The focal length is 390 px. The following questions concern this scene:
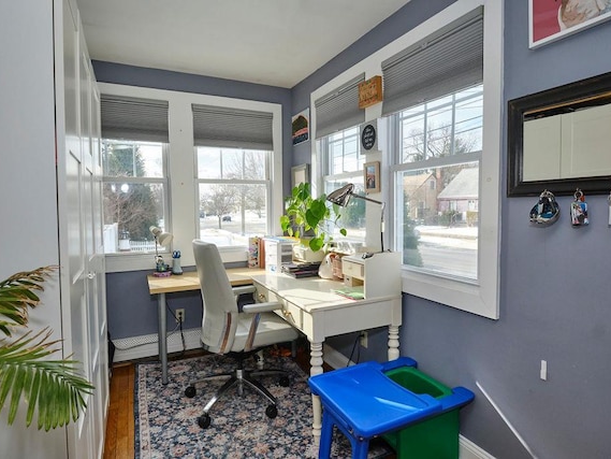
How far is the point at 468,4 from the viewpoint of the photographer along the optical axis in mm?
1757

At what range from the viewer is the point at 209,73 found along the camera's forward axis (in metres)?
3.34

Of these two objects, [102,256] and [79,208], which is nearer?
[79,208]

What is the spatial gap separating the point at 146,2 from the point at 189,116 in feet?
3.83

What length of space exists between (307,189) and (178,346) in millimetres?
1745

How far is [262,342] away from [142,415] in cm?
84

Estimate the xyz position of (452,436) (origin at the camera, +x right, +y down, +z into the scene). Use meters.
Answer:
(0.71, 0.99, 1.84)

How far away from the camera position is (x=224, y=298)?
2300 mm

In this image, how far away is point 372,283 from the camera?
214cm

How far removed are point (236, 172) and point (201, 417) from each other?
207 cm

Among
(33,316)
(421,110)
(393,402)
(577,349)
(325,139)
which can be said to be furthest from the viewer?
(325,139)

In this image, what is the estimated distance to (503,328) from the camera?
167cm

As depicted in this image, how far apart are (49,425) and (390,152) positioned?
211 cm

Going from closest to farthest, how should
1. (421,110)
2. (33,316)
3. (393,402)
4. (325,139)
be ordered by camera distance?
(33,316) < (393,402) < (421,110) < (325,139)

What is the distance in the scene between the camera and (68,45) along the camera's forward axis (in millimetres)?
1352

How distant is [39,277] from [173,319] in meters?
2.40

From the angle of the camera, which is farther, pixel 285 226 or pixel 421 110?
pixel 285 226

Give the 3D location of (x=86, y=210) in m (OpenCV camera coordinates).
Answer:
(-0.97, -0.09, 1.77)

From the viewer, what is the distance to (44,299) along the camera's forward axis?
117 centimetres

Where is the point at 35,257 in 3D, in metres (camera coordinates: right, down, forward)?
(-0.78, 0.08, 1.16)

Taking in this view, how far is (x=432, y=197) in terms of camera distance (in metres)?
2.15

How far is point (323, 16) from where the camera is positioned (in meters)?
2.34

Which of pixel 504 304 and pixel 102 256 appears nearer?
pixel 504 304
